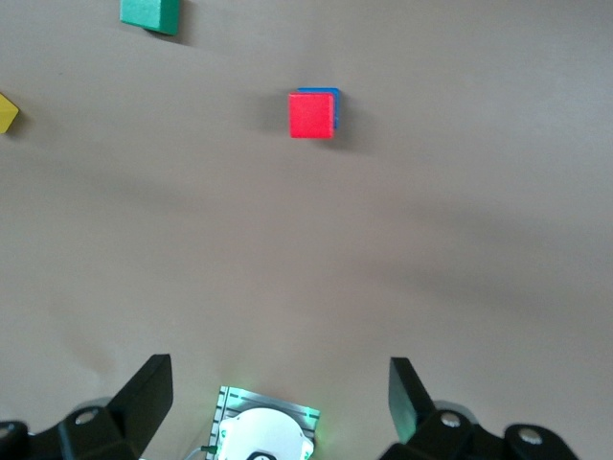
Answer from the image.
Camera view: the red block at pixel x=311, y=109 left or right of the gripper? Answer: Hmm, right.
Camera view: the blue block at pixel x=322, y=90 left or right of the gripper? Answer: Hmm, right.
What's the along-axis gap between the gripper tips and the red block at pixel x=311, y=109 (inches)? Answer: That'd be 10.9 inches.
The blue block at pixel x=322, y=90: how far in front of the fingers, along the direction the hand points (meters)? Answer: Around 0.317 meters forward.
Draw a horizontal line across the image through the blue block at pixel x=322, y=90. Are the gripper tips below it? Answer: Yes.
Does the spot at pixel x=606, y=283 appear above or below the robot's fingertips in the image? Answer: The spot at pixel x=606, y=283 appears above the robot's fingertips in the image.
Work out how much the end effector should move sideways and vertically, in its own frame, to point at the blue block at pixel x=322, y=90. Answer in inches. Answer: Move 1.2 inches right and 7.8 inches up.
